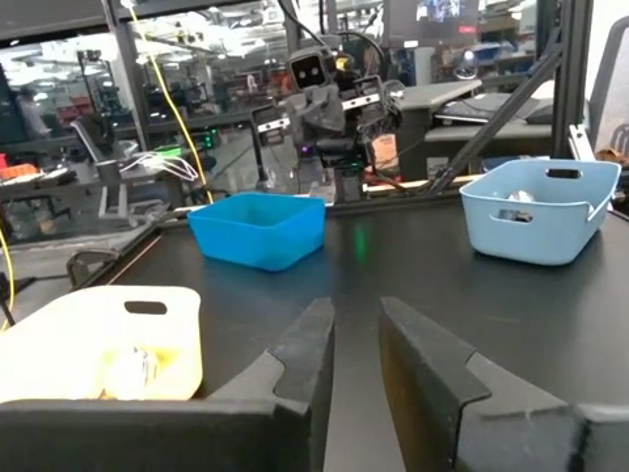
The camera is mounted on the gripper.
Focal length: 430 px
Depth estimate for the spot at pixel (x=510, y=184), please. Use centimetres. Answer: 60.6cm.
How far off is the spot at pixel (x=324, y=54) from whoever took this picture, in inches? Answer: Estimated at 22.5in.
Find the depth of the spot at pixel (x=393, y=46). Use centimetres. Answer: 111.4cm or so.
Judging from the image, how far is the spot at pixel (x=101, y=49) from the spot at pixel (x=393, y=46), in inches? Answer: Around 108.3in, point to point.
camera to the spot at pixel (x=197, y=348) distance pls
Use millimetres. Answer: It's roughly 332mm from the lens.
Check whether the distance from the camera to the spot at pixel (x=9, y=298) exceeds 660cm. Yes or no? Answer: no
